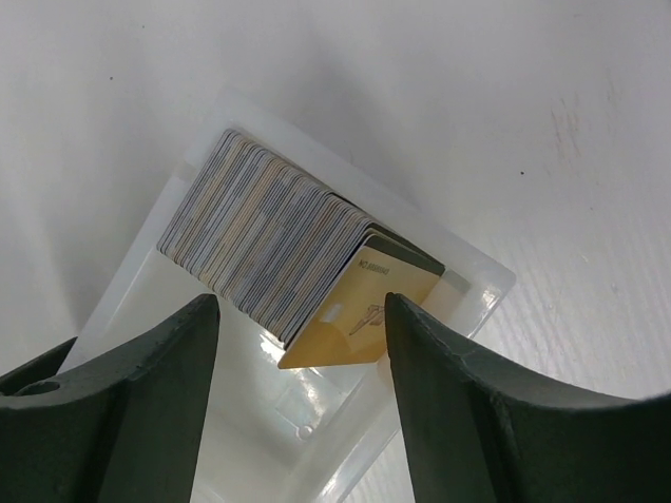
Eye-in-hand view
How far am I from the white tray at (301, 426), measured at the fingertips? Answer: approx. 12.6 cm
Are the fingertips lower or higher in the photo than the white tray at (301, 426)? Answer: higher
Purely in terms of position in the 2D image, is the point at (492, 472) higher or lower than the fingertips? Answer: lower
